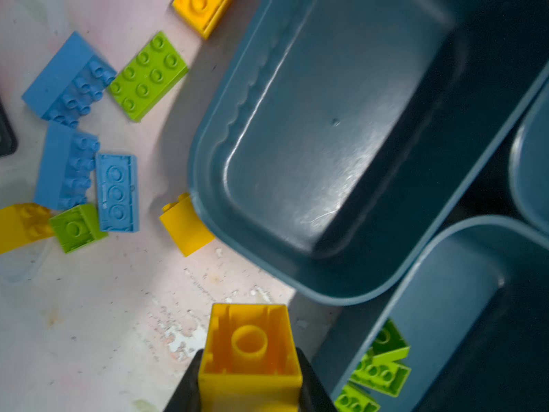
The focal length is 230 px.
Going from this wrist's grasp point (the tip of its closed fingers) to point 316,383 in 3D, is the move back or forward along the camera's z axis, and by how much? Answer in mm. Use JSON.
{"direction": "back", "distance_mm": 19}

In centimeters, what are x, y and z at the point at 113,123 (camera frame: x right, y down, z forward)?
(-14.3, -6.8, 19.4)

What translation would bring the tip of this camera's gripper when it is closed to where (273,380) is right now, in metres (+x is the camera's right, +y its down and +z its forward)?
(0.011, -0.008, -0.022)

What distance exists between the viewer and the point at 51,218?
17.3cm

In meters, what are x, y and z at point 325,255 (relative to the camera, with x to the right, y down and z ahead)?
(0.046, 0.045, 0.222)

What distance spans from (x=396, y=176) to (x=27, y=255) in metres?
0.353

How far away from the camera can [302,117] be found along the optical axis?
0.693ft

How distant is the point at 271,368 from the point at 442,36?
266 mm

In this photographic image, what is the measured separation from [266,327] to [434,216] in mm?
143

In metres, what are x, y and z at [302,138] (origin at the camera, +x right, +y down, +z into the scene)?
(0.023, -0.055, 0.213)

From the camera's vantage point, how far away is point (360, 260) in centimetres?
20.3

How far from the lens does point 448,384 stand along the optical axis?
256 mm

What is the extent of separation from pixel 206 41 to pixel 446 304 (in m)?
0.322

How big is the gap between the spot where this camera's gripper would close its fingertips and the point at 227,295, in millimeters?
140

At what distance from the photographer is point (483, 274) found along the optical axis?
244 mm

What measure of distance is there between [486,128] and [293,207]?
0.140 meters

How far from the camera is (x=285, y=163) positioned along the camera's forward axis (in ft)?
0.699

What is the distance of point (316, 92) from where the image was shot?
8.30 inches

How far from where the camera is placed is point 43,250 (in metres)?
0.194

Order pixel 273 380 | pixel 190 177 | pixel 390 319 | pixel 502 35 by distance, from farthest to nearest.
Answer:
1. pixel 390 319
2. pixel 502 35
3. pixel 190 177
4. pixel 273 380

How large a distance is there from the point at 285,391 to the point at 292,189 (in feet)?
0.532

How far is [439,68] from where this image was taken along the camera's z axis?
22.2 centimetres

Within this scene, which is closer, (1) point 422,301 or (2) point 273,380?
(2) point 273,380

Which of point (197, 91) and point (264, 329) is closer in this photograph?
point (264, 329)

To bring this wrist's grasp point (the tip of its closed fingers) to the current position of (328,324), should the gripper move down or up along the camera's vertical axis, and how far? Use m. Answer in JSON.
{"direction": "down", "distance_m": 0.056}

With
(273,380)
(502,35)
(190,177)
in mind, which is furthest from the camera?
(502,35)

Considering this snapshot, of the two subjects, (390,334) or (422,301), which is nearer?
(390,334)
